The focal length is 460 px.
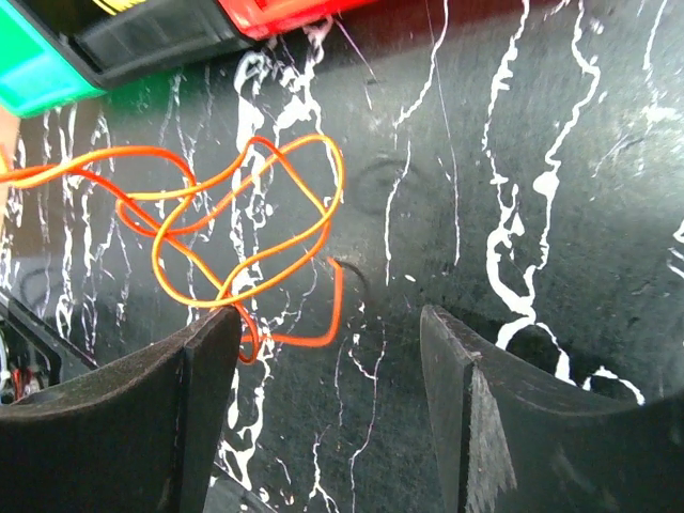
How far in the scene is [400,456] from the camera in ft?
0.588

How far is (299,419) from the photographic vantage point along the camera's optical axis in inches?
8.36

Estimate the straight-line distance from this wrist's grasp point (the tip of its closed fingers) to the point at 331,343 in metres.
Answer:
0.052

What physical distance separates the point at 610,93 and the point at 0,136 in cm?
46.4

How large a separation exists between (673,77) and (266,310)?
6.93 inches

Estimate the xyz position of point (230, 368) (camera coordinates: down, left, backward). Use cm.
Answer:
(3.3, 3.3, -13.8)

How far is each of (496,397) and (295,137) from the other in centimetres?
15.7

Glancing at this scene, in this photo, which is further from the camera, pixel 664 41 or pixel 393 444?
pixel 393 444

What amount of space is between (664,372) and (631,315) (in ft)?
0.056

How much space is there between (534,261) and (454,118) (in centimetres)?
5.5

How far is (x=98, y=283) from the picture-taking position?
0.330 m

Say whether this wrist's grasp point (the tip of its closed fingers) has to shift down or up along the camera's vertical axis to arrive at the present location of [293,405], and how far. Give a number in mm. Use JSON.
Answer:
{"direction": "down", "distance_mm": 50}

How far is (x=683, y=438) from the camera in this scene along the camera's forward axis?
0.037 meters

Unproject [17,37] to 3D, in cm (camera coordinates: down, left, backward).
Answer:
(-14.5, 21.6, -31.1)

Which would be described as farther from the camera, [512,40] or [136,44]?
[136,44]

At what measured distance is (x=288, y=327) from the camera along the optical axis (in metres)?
0.214

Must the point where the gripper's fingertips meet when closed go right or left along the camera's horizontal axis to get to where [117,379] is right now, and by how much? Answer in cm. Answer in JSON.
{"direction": "left", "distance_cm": 3.7}

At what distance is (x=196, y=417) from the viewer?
0.351 feet

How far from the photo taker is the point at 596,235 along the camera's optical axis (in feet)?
0.435

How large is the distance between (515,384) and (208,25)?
169 millimetres

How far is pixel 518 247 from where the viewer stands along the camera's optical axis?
14.7cm

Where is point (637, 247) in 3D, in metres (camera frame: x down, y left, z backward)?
(-0.003, -0.082, -0.126)

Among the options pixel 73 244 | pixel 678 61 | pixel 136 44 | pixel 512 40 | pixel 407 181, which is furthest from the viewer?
pixel 73 244

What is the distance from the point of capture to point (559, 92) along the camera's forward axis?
137 mm

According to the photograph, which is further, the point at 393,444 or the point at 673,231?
the point at 393,444

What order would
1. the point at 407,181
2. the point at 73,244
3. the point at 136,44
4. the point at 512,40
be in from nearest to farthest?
the point at 512,40, the point at 407,181, the point at 136,44, the point at 73,244

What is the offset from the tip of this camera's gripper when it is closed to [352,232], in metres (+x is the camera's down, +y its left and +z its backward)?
(-0.029, -0.009, -0.038)
